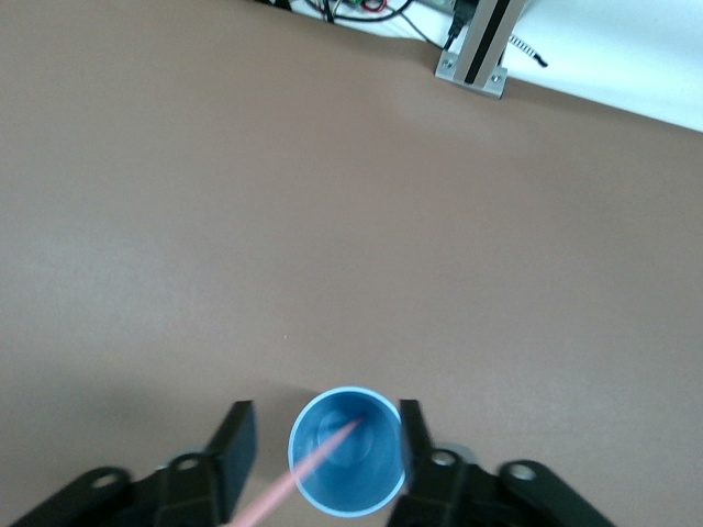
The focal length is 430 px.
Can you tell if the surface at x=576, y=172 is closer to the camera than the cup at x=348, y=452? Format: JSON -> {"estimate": false}
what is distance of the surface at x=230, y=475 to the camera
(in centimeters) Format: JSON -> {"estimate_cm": 12.4}
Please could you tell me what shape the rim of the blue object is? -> Round, like a circle
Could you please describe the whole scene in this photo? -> A blue cup is on a plain tan surface between two black gripper fingers, with a slender pink object reaching over it from the bottom of the view. At the top, beyond the edge of the surface, there are dark cables and a metal post with a bracket against a white background.
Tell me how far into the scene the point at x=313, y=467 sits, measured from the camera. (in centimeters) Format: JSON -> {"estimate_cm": 31.2}
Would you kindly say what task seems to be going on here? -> The gripper seems to be positioned to grasp a blue cup.
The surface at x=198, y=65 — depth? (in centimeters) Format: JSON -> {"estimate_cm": 48.5}
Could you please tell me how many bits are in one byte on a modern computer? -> Eight bits
